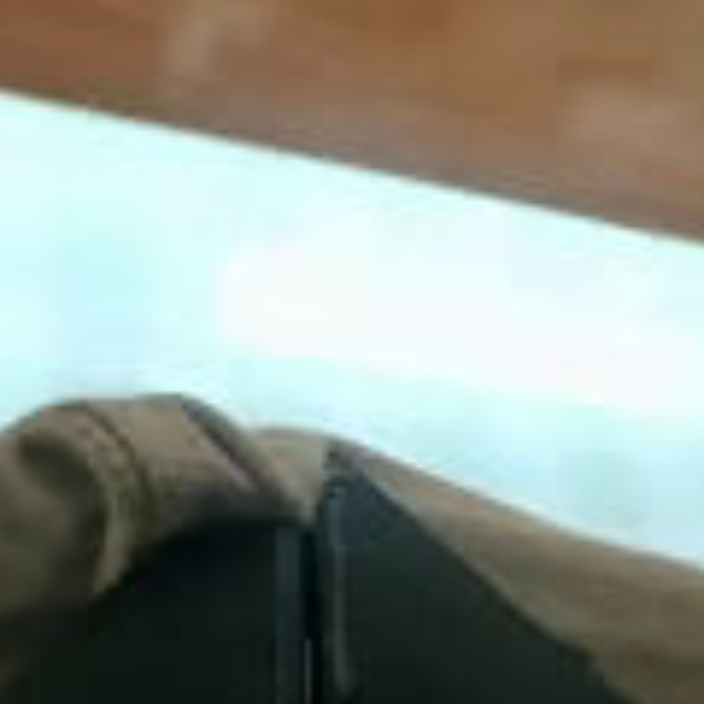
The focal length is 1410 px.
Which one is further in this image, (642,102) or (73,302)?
(642,102)

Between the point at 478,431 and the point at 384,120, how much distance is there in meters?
0.168

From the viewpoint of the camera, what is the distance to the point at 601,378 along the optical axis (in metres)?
0.654

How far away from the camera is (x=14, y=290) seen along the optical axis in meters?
0.538

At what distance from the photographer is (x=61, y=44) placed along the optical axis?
613 millimetres

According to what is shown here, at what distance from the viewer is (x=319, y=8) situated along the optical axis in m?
0.702

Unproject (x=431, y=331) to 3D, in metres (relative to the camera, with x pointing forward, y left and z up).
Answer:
(0.623, -0.035, 0.009)

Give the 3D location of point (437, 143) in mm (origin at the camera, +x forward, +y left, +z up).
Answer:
(686, -42, 102)

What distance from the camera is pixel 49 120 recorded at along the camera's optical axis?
588 mm

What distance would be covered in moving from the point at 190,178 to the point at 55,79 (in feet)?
0.237

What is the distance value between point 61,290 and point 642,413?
27.4cm

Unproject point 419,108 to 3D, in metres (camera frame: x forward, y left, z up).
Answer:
(0.694, -0.033, 0.121)

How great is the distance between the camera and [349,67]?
0.688m

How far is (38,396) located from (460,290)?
21.2cm

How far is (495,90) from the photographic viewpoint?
729 millimetres

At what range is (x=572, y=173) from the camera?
71.9 centimetres

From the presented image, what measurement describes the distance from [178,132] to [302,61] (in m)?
0.089

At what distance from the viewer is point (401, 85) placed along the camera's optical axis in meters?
0.698

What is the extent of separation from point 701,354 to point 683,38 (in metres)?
0.236
